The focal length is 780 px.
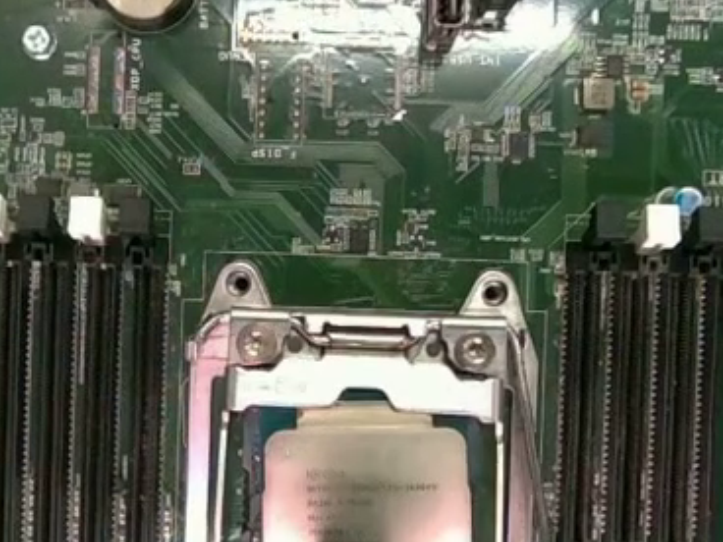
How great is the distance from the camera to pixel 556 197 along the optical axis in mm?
174

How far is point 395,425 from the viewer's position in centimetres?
16.4

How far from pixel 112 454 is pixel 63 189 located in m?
0.059

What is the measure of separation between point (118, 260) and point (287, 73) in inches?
2.17

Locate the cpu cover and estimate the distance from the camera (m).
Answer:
(364,348), 0.166 m

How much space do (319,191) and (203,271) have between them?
3.1 cm

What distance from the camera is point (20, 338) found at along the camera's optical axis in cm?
16.5

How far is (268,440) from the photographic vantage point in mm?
164

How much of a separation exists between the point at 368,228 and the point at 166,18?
6.3 centimetres

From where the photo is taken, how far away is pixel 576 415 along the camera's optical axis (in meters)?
0.171

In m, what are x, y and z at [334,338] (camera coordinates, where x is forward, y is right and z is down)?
(0.166, -0.006, 0.014)

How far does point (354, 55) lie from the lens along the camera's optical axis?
17.3 cm

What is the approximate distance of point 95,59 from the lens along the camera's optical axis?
170 millimetres

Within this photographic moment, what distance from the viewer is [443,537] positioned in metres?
0.164

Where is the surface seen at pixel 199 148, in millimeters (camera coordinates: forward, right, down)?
(171, -36, -27)
